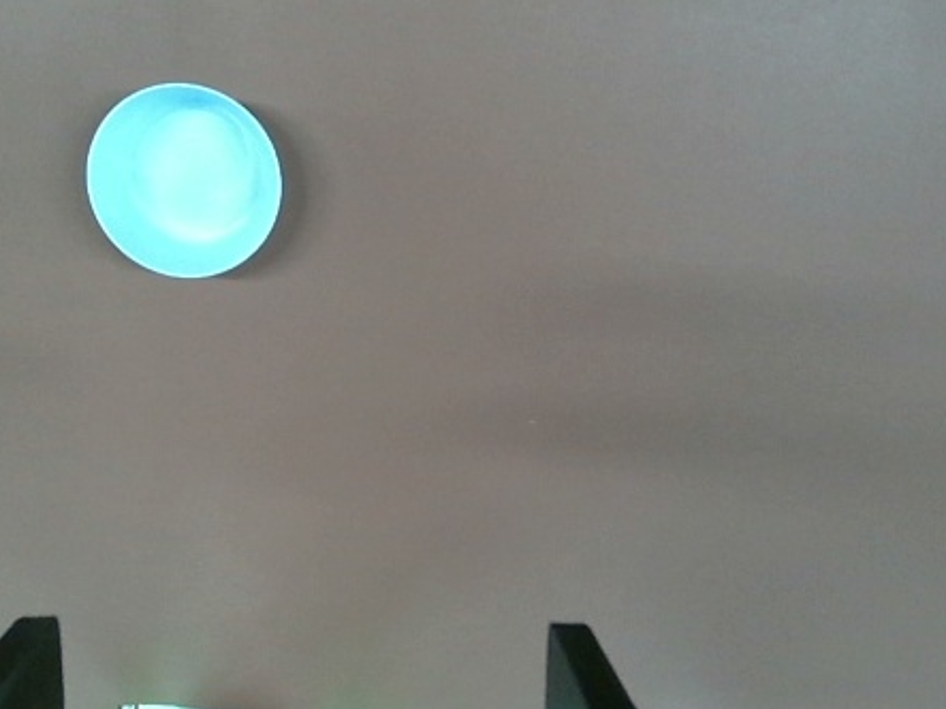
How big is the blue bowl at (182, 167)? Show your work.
True span ≈ 11.9 cm
Edges: (184, 84), (184, 276)
Span in pixels = 276 - 84 = 192 px
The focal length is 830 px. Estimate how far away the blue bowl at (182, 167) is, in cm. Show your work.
Distance = focal length * true span / span in pixels = 830 * 11.9 / 192 = 51.4 cm
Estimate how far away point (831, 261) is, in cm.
57.2
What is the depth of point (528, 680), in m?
0.691
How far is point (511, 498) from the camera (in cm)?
63.3
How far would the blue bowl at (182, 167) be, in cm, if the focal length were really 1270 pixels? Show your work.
Distance = focal length * true span / span in pixels = 1270 * 11.9 / 192 = 78.7 cm
